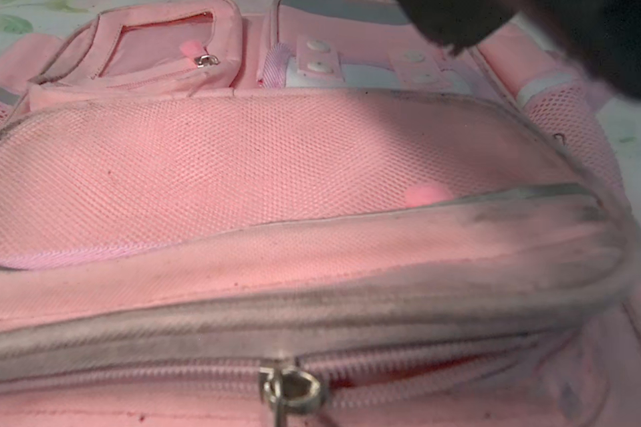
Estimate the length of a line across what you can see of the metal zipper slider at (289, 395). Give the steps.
True size: about 1.1 cm
Edges: (267, 403), (323, 385)
Size in the image = sqrt((323 - 267)^2 + (403 - 385)^2) = 59 px
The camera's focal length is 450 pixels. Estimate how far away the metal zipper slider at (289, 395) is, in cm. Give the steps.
Distance = focal length * true size / size in the image = 450 * 1.1 / 59 = 8.4 cm
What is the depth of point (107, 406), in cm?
10.3
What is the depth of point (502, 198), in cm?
12.7
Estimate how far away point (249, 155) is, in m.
0.17
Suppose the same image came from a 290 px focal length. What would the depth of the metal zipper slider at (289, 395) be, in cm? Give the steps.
Distance = focal length * true size / size in the image = 290 * 1.1 / 59 = 5.4 cm
